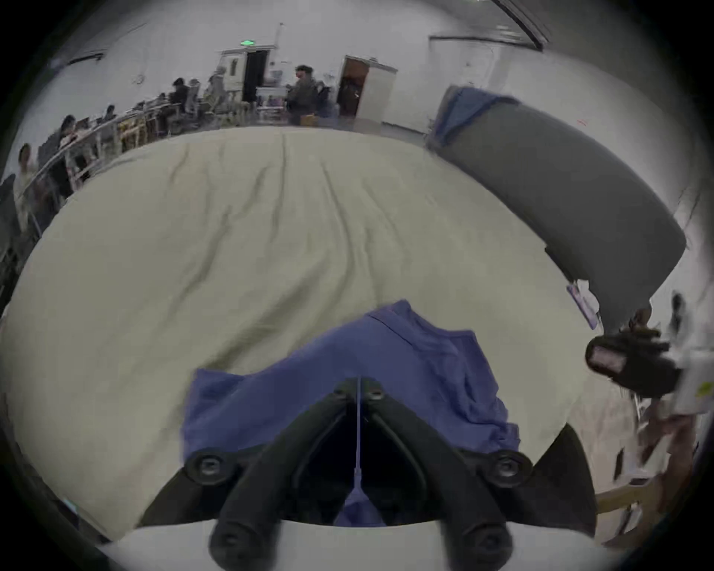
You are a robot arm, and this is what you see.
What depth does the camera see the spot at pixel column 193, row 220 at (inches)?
approximately 11.1 in
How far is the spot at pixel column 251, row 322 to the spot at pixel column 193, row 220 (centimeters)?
approximately 23.9 cm
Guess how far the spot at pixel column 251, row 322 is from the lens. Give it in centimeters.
approximately 20.5 cm
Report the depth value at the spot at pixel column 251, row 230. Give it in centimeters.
approximately 29.5 cm
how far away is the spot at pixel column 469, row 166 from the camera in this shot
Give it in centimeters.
approximately 89.3 cm
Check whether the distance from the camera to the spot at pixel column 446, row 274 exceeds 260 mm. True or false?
true
